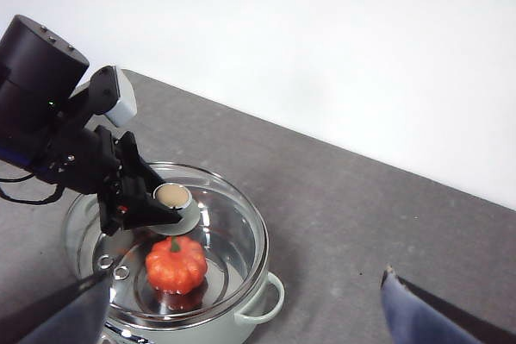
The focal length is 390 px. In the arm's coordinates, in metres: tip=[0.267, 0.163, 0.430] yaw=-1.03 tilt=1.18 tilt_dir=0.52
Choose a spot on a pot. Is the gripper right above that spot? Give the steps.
Pot: pixel (224, 337)
Where the gripper would land: below the image
Offset right in the image ≈ -0.001 m
Offset up in the image ≈ 0.145 m
Image right, in the arm's axes = (cos(yaw), sin(yaw)) = (cos(-1.03), sin(-1.03)) = (0.515, -0.857)
Image up, in the arm's axes = (-sin(yaw), cos(yaw)) = (0.857, 0.515)
Move = offset right × image right + offset up × image up = -0.001 × (0.515, -0.857) + 0.145 × (0.857, 0.515) = (0.124, 0.076) m
Target = tip + move = (0.267, 0.163) + (0.124, 0.076) = (0.391, 0.239) m
Length of the move = √(0.124² + 0.076²) = 0.145 m
Lined up (within 0.02 m)? 0.145 ≥ 0.02, so no
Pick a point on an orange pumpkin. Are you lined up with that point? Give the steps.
Orange pumpkin: pixel (176, 263)
Where the gripper would land: below the image
Offset right in the image ≈ -0.069 m
Offset up in the image ≈ 0.233 m
Image right, in the arm's axes = (cos(yaw), sin(yaw)) = (cos(-1.03), sin(-1.03)) = (0.515, -0.857)
Image up, in the arm's axes = (-sin(yaw), cos(yaw)) = (0.857, 0.515)
Move = offset right × image right + offset up × image up = -0.069 × (0.515, -0.857) + 0.233 × (0.857, 0.515) = (0.164, 0.179) m
Target = tip + move = (0.267, 0.163) + (0.164, 0.179) = (0.431, 0.342) m
Length of the move = √(0.164² + 0.179²) = 0.243 m
Lined up (within 0.02 m)? 0.243 ≥ 0.02, so no
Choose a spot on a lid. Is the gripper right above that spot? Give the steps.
Lid: pixel (227, 220)
Where the gripper would land: below the image
Offset right in the image ≈ -0.006 m
Offset up in the image ≈ 0.312 m
Image right, in the arm's axes = (cos(yaw), sin(yaw)) = (cos(-1.03), sin(-1.03)) = (0.515, -0.857)
Image up, in the arm's axes = (-sin(yaw), cos(yaw)) = (0.857, 0.515)
Move = offset right × image right + offset up × image up = -0.006 × (0.515, -0.857) + 0.312 × (0.857, 0.515) = (0.264, 0.166) m
Target = tip + move = (0.267, 0.163) + (0.264, 0.166) = (0.531, 0.329) m
Length of the move = √(0.264² + 0.166²) = 0.312 m
Lined up (within 0.02 m)? 0.312 ≥ 0.02, so no
